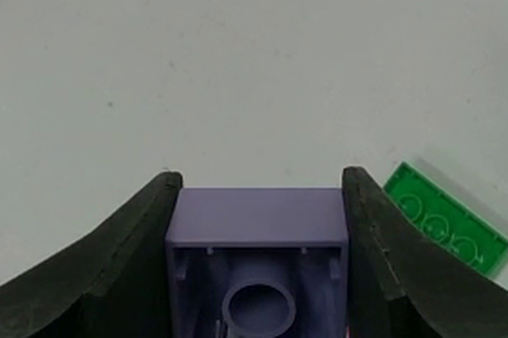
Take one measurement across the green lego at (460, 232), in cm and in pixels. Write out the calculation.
Actual span ≈ 6.5 cm
Opposite edges: (389, 179), (503, 264)
Span in pixels = √((503 - 389)² + (264 - 179)²) = 142 px
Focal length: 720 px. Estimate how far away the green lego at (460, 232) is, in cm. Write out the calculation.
Distance from the camera = focal length × actual span / span in pixels = 720 × 6.5 / 142 = 33.0 cm
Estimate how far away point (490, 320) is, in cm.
7.2
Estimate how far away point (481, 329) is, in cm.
6.9
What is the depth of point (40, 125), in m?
0.47
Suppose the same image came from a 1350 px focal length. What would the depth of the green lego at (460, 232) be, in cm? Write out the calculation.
Distance from the camera = focal length × actual span / span in pixels = 1350 × 6.5 / 142 = 61.8 cm
